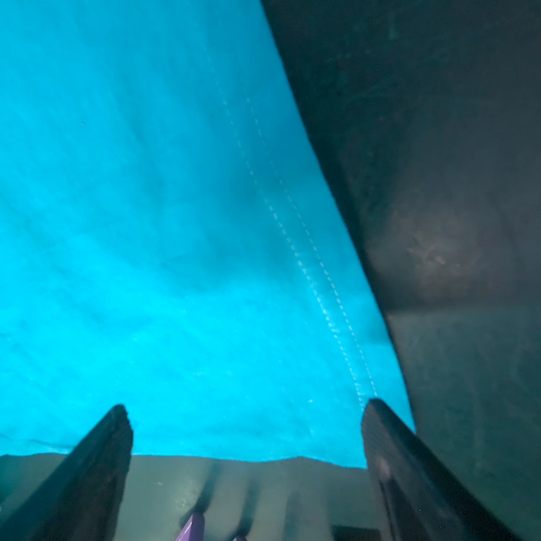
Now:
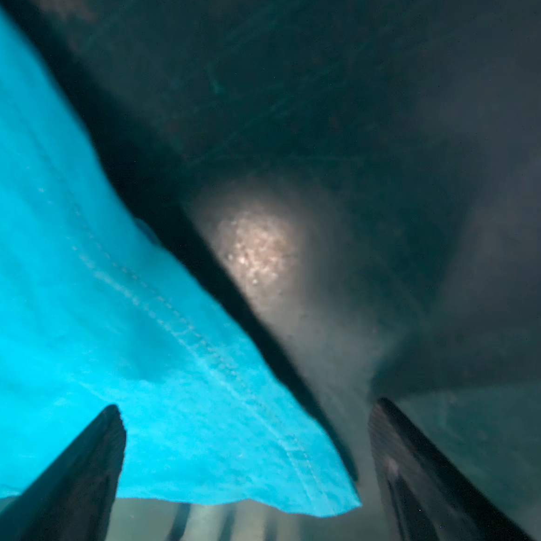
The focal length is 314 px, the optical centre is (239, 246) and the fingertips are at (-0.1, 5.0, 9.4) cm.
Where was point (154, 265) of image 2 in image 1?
[304, 180]
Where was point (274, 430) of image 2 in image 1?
[355, 369]
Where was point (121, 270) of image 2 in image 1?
[278, 181]
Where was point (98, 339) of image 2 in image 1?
[216, 261]
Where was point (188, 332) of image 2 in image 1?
[311, 253]
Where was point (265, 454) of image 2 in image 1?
[336, 399]
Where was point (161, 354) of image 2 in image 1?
[276, 279]
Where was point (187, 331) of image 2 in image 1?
[310, 253]
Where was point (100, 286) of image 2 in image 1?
[246, 199]
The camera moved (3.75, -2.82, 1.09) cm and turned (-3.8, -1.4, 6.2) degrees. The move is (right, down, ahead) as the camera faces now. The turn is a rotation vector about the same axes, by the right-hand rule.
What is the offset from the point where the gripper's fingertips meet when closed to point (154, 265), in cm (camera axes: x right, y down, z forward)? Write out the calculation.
Same point in image 1: (304, 180)
Lens distortion: small
With the camera's turn undone = (304, 180) rotated by (3.8, 1.4, -6.2) degrees = (304, 150)
Disparity in x = 304 - 154 = 150 px
Pixels from centre = 304 - 239 = 65 px
Depth = (focal length * move right - pixels from centre * move ahead) / disparity = (314 * 3.75 - 65 * 1.09) / 150 = (1177.5 - 70.85) / 150 = 1106.65 / 150 = 7.4 cm
Right of the camera = (x - centre x) * depth / focal length = (154 - 239) * 7.4 / 314 = -2.0 cm
Down from the camera = (y - centre y) * depth / focal length = (265 - 246) * 7.4 / 314 = 0.4 cm
Offset = (right, down, depth) - fingertips = (-2.0, 0.4, 7.4) - (-0.1, 5.0, 9.4) = (-1.9, -4.6, -2.0) cm
Between the fingers? no
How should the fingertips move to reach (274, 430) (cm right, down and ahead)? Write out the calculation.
Same point in image 1: (355, 369)
Lens distortion: small
With the camera's turn undone = (355, 369) rotated by (3.8, 1.4, -6.2) degrees = (373, 333)
Disparity in x = 373 - 274 = 99 px
Pixels from centre = 373 - 239 = 134 px
Depth = (focal length * move right - pixels from centre * move ahead) / disparity = (314 * 3.75 - 134 * 1.09) / 99 = (1177.5 - 146.06) / 99 = 1031.44 / 99 = 10.4 cm
Right of the camera ~ 1.2 cm
Down from the camera ~ 5.7 cm
Offset = (right, down, depth) - fingertips = (1.2, 5.7, 10.4) - (-0.1, 5.0, 9.4) = (1.3, 0.7, 1.0) cm
Between the fingers? maybe
